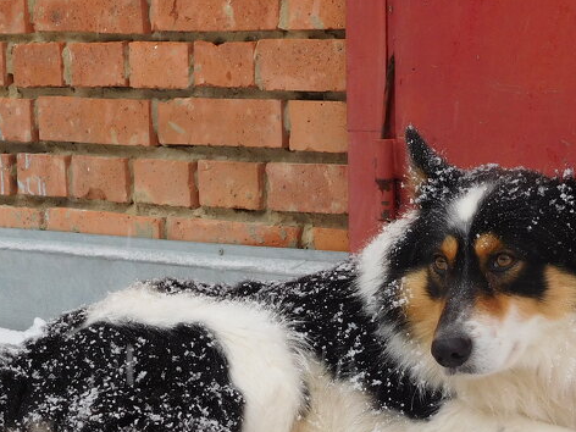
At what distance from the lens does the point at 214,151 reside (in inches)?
190

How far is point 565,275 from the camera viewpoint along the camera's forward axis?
301 cm

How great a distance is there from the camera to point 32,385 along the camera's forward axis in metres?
2.99

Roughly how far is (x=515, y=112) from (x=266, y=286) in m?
1.06

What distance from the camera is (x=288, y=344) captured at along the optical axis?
3.20 meters

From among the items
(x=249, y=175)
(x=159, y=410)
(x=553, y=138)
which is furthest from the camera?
(x=249, y=175)

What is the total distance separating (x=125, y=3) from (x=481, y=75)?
1564 millimetres

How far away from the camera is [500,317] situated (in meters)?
2.90

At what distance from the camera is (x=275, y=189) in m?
4.59

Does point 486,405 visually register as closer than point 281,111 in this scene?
Yes

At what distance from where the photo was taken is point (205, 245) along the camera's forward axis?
4784 millimetres

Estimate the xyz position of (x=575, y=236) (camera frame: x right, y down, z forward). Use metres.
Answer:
(0.72, 0.05, 3.01)

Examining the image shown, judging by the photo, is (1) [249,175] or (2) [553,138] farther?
(1) [249,175]

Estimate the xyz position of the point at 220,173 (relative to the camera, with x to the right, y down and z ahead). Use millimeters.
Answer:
(-256, -159, 4735)

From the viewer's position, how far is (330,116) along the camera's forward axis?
174 inches

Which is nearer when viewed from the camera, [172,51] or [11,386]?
[11,386]

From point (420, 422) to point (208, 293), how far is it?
27.1 inches

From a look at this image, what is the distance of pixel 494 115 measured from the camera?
13.2ft

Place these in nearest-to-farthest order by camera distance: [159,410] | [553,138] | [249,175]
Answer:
[159,410]
[553,138]
[249,175]

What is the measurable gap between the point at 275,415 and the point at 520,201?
81cm

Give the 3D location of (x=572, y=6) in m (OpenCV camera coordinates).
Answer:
(0.88, -0.65, 3.80)

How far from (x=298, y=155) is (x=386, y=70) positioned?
21.3 inches

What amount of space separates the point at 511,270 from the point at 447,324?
0.24 m
